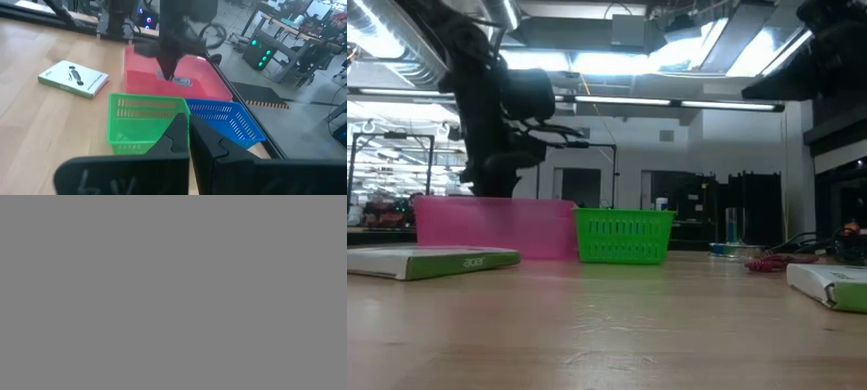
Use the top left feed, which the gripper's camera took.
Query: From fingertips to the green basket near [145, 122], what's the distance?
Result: About 272 mm straight-line.
